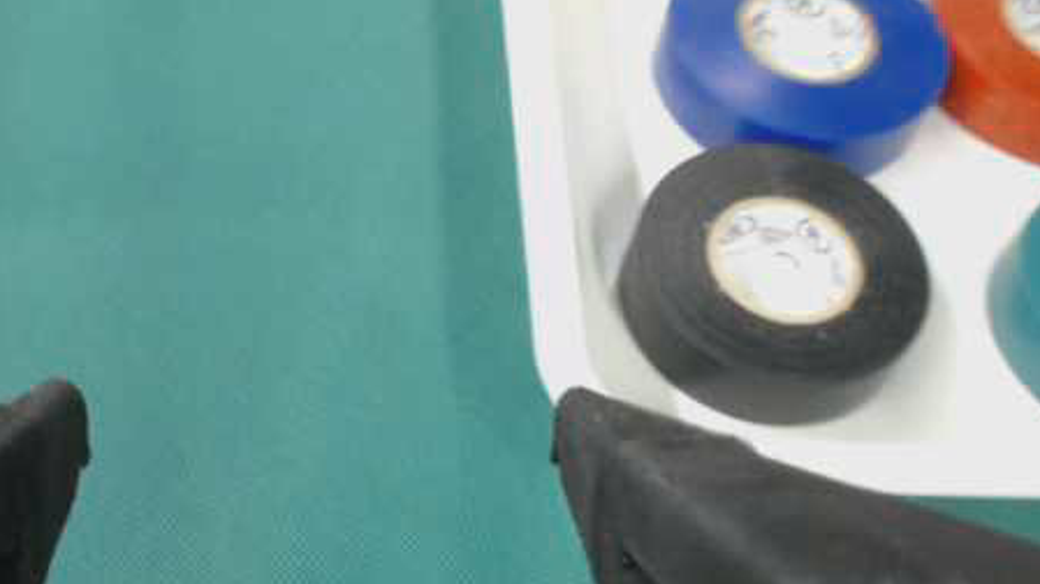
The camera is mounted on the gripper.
How far from the blue roll seen at (797, 45) is the black roll seen at (772, 288)? Give it in millimeters. Leave out the unit.
79

Tell me if the black roll seen at (772, 288) would slide into a 90 millimeters opening without touching the sides. (yes/no)
yes

Work out how far the black roll seen at (772, 288) is from the camera's viewpoint. Give it in millimeters. Leave out the unit.
353

